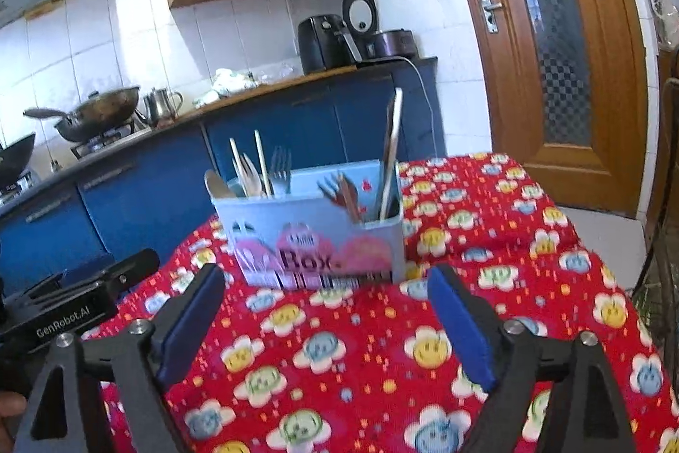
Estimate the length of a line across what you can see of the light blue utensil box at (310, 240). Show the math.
Physical span: about 12.8 cm
Endpoints: (303, 169), (315, 288)
Span in pixels = sqrt((315 - 303)^2 + (288 - 169)^2) = 120 px
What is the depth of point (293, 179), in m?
0.325
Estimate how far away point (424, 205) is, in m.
0.394
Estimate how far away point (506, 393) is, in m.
0.044
